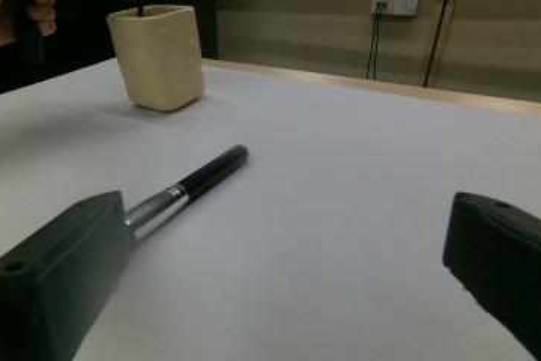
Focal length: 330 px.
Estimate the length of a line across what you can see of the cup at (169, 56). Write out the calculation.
Real size ≈ 9.6 cm
Edge pixels: (118, 65), (198, 52)
Size in pixels = sqrt((198 - 118)^2 + (65 - 52)^2) = 81 px
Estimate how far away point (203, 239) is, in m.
0.222
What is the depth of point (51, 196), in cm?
27.3
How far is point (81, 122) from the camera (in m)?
0.394
